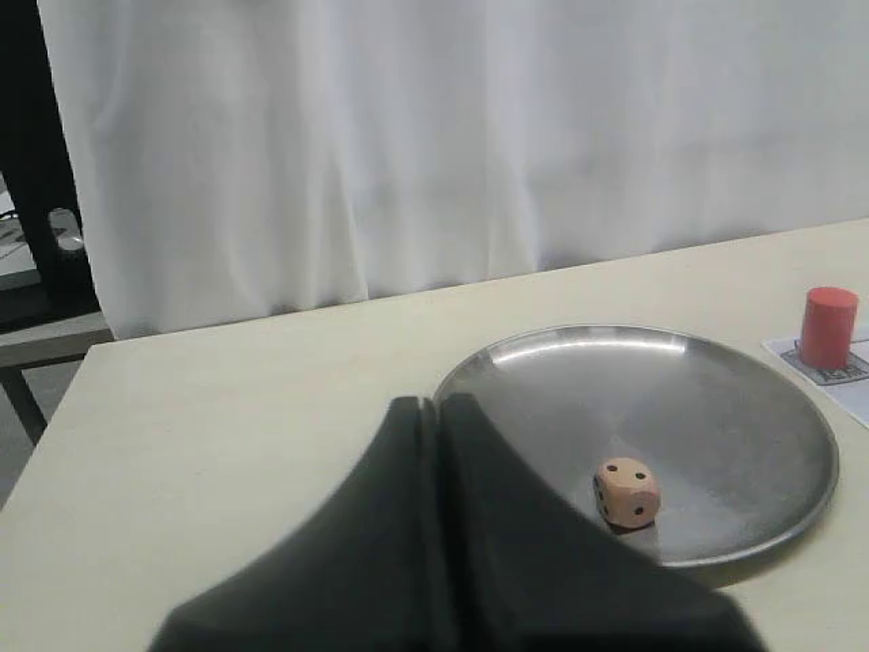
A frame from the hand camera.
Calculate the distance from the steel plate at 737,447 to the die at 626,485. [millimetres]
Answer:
107 millimetres
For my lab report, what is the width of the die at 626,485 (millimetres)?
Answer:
36 millimetres
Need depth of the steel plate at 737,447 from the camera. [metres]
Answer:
0.428 metres
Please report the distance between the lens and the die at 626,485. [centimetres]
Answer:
36.7 centimetres
